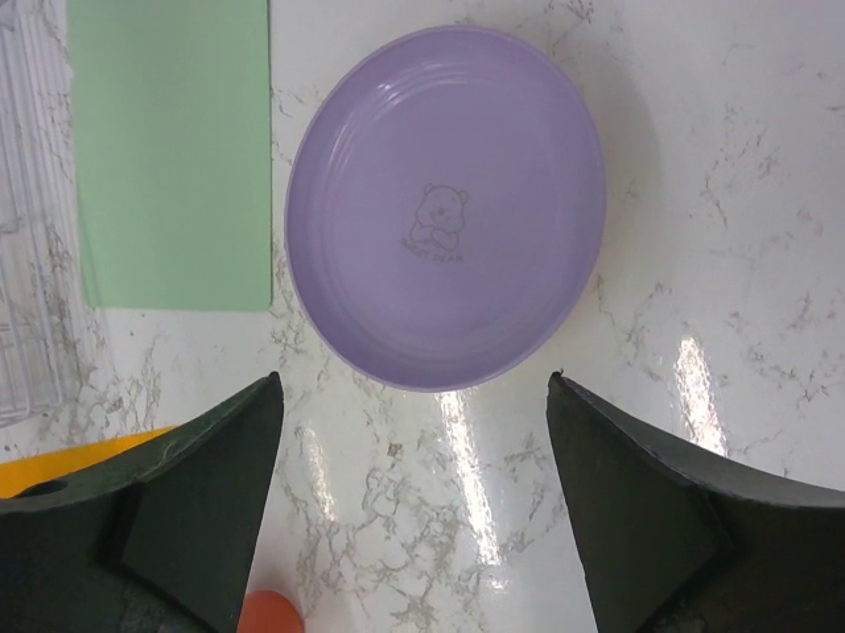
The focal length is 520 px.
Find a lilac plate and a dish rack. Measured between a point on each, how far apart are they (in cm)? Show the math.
Lilac plate: at (444, 220), depth ≈ 32.0 cm
Dish rack: at (31, 375), depth ≈ 51.1 cm
Difference in the image plane ≈ 42.1 cm
Depth difference = 51.1 − 32.0 = 19.1 cm
Total distance = √(difference in the image plane² + depth difference²) = √(42.1² + 19.1²) = 46.2 cm
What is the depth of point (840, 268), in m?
0.247
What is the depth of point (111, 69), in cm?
43.5
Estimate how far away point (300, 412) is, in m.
0.381
